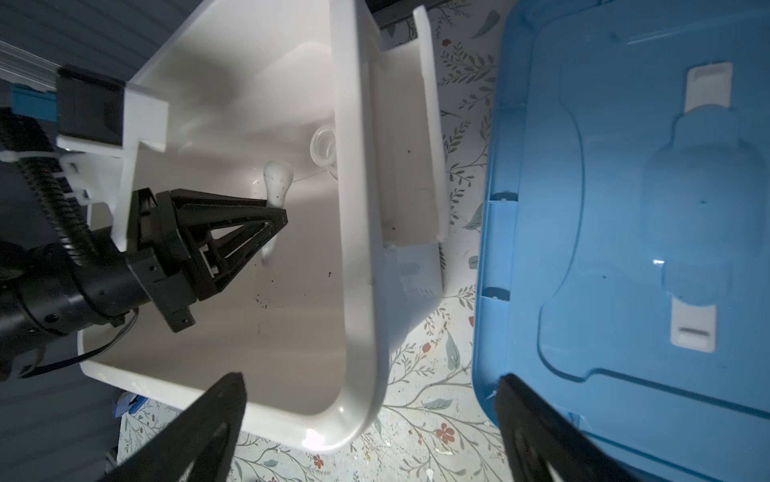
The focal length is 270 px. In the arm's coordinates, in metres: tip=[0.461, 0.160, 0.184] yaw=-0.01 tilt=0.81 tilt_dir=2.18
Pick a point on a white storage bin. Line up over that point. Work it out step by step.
White storage bin: pixel (354, 209)
Spot straight below the gripper: (367, 389)
Error right in the image ≈ -0.002 m
Error up in the image ≈ 0.059 m
Image right, in the arm's axes = (cos(yaw), sin(yaw)) = (cos(-0.01), sin(-0.01)) = (1.000, -0.010)
Image up, in the arm's axes = (-sin(yaw), cos(yaw)) = (0.010, 1.000)
Move = error right × image right + error up × image up = -0.002 × (1.000, -0.010) + 0.059 × (0.010, 1.000) = (-0.001, 0.059) m
Target = tip + move = (0.461, 0.160) + (-0.001, 0.059) = (0.460, 0.219) m
Distance to move = √((-0.001)² + 0.059²) = 0.059 m
Lined up before the move (within 0.02 m)? 0.059 ≥ 0.02, so no
